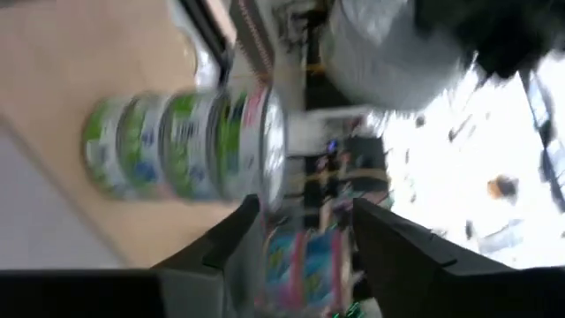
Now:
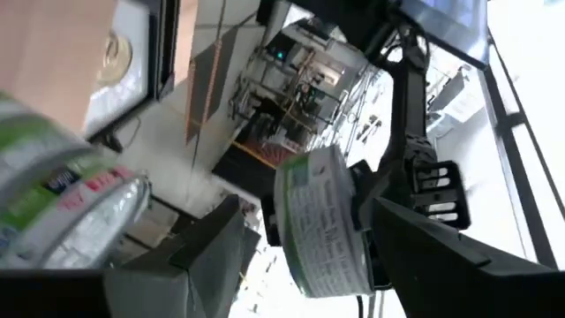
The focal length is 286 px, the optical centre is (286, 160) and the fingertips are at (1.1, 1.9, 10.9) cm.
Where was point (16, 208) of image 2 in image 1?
[222, 139]
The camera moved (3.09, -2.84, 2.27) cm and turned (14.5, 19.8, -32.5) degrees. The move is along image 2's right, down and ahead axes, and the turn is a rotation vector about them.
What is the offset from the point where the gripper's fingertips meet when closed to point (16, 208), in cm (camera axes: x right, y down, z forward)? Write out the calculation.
Match in image 1: (222, 139)
Lens distortion: small
Without the rotation = (222, 139) rotated by (-14.5, -19.8, 32.5) degrees = (115, 145)
Shift in x = 115 - 16 = 99 px
Pixels from centre = 115 - 286 = -171 px
Depth = (focal length * move right - pixels from centre * move ahead) / shift = (286 * 3.09 - (-171) * 2.27) / 99 = (883.74 - (-388.17)) / 99 = 1271.91 / 99 = 12.8 cm
Right of the camera ~ -12.3 cm
Down from the camera ~ 2.2 cm
Offset = (right, down, depth) - fingertips = (-12.3, 2.2, 12.8) - (1.1, 1.9, 10.9) = (-13.4, 0.3, 1.9) cm
Between the fingers? no
